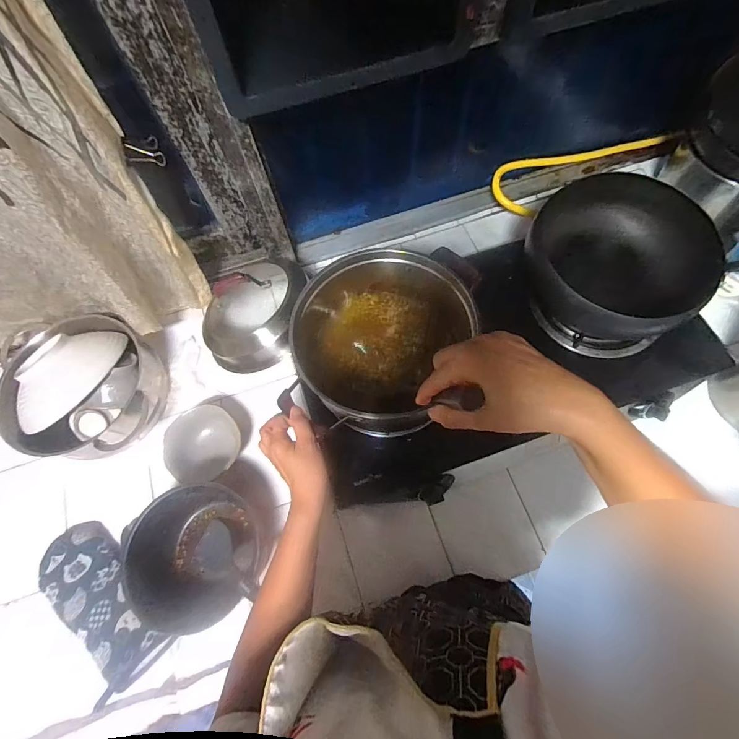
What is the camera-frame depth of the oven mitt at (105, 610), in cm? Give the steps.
Opposite edges: (55, 538), (137, 679)
True size across the line of sight ≈ 25.4 cm
Size in the image = sqrt((137 - 55)^2 + (679 - 538)^2) = 163 px
Focal length ≈ 380 px
Depth = focal length * true size / size in the image = 380 * 25.4 / 163 = 59.2 cm
